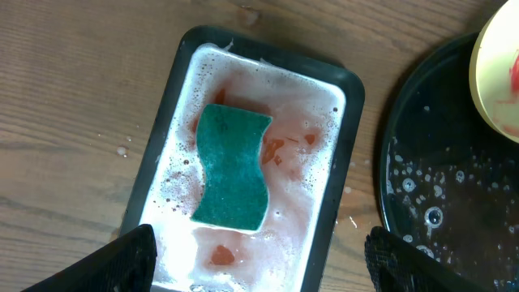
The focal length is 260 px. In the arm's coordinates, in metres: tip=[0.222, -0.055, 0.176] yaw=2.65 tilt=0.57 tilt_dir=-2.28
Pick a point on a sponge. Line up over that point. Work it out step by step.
Sponge: pixel (231, 129)
Where the gripper would land: (236, 196)
Offset right in the image ≈ -0.006 m
Offset up in the image ≈ 0.068 m
Image right, in the arm's axes = (cos(yaw), sin(yaw)) = (cos(2.65), sin(2.65)) = (-0.882, 0.472)
Image up, in the arm's axes = (-sin(yaw), cos(yaw)) = (-0.472, -0.882)
Move = offset right · image right + offset up · image up = -0.006 · (-0.882, 0.472) + 0.068 · (-0.472, -0.882) = (-0.027, -0.063) m
New position = tip + move = (0.222, -0.055) + (-0.027, -0.063) = (0.195, -0.118) m
Length of the move = √((-0.027)² + (-0.063)²) = 0.069 m
Already lined up (within 0.02 m)? 0.069 ≥ 0.02, so no
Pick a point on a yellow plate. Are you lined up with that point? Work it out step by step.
Yellow plate: pixel (495, 60)
Where the gripper would land: (236, 196)
Offset right in the image ≈ 0.294 m
Offset up in the image ≈ 0.154 m
Image right, in the arm's axes = (cos(yaw), sin(yaw)) = (cos(2.65), sin(2.65)) = (-0.882, 0.472)
Image up, in the arm's axes = (-sin(yaw), cos(yaw)) = (-0.472, -0.882)
Move = offset right · image right + offset up · image up = 0.294 · (-0.882, 0.472) + 0.154 · (-0.472, -0.882) = (-0.332, 0.003) m
New position = tip + move = (0.222, -0.055) + (-0.332, 0.003) = (-0.110, -0.052) m
Length of the move = √((-0.332)² + 0.003²) = 0.332 m
Lined up (within 0.02 m)? 0.332 ≥ 0.02, so no
